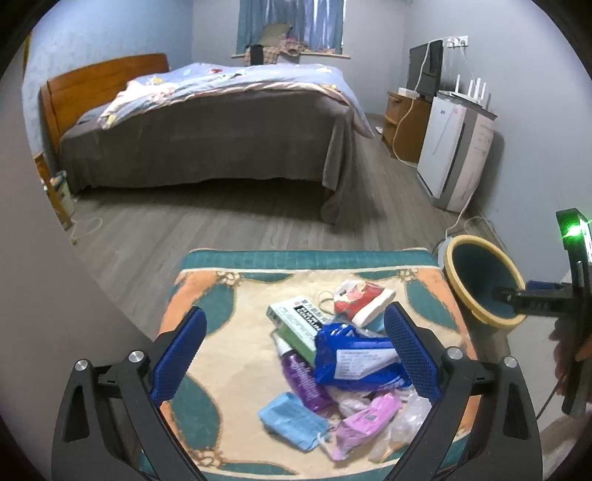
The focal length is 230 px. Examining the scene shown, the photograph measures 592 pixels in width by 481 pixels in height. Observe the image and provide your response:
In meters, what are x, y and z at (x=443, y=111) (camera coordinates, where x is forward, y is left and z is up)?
(0.856, -0.764, 0.694)

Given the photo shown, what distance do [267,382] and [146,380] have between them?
249mm

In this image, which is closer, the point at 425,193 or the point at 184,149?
the point at 184,149

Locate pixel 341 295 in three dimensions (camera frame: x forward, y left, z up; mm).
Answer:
(337, -68, -77)

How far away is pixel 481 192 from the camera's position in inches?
35.71

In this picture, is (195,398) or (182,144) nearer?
(195,398)

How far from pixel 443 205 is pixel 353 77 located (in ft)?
8.04

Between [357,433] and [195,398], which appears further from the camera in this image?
[195,398]

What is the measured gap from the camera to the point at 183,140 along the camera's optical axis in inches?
31.63

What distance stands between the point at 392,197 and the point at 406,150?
674 mm

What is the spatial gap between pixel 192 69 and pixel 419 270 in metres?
2.48

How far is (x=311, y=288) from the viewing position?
378 mm

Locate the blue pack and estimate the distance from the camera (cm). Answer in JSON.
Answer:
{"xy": [352, 361], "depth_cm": 21.9}

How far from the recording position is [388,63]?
213.1 centimetres

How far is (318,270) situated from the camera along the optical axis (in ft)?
1.31

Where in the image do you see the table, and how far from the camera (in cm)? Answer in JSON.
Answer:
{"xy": [222, 385], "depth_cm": 25.2}

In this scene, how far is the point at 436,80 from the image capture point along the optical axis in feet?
3.21

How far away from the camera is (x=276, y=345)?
0.29 metres

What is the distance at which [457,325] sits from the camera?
30.5 centimetres
